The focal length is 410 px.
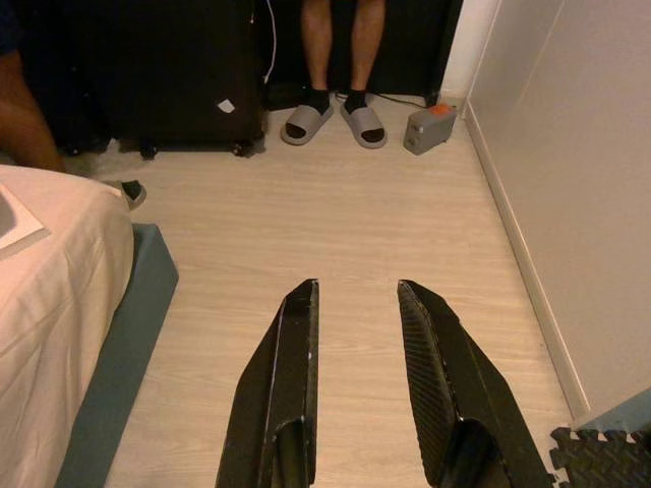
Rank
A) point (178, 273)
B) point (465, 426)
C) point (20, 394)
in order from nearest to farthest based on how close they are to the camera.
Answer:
point (465, 426)
point (20, 394)
point (178, 273)

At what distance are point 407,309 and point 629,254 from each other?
0.779 m

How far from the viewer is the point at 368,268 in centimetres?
108.4

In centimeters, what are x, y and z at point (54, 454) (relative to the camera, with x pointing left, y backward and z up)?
(36.1, -56.2, -28.5)

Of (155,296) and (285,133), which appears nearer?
(155,296)

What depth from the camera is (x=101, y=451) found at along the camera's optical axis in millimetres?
738

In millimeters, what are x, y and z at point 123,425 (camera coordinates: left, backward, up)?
(388, -806, -354)

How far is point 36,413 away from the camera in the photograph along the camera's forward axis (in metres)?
0.536

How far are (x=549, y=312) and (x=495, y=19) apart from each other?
91.3 centimetres

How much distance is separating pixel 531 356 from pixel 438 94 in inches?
40.01

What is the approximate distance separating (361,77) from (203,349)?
100.9 centimetres

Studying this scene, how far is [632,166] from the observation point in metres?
0.710

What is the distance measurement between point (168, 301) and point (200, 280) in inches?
3.69

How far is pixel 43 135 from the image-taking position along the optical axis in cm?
99.3

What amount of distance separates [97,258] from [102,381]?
0.220 metres

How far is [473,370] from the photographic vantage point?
7.6 cm

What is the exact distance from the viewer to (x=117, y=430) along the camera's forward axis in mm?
786

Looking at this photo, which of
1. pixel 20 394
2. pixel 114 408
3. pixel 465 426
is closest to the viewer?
pixel 465 426

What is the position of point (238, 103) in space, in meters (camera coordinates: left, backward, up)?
(0.255, -1.225, 0.401)

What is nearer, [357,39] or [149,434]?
[149,434]

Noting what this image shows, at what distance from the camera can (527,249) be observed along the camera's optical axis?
1041 mm

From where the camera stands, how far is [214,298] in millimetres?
1006

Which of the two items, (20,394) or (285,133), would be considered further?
(285,133)
